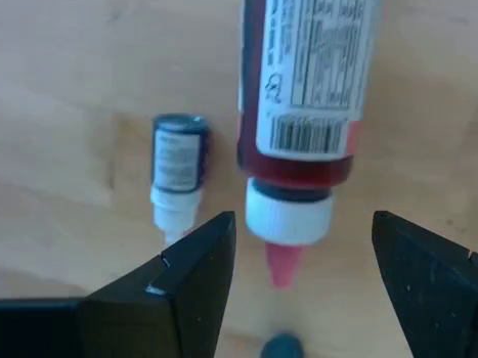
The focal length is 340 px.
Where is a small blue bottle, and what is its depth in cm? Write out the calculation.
Position in the image: (176, 165)
Edge pixels: (150, 178), (204, 180)
Size in pixels = sqrt((204 - 150)**2 + (180 - 178)**2) = 54 px
Actual size ~ 1.8 cm
Depth = focal length * actual size / size in pixels = 340 * 1.8 / 54 = 11.3 cm
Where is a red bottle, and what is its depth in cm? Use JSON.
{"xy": [302, 102], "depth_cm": 8.0}
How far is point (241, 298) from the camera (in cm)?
14.7
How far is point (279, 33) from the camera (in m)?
0.07
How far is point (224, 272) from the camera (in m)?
0.09
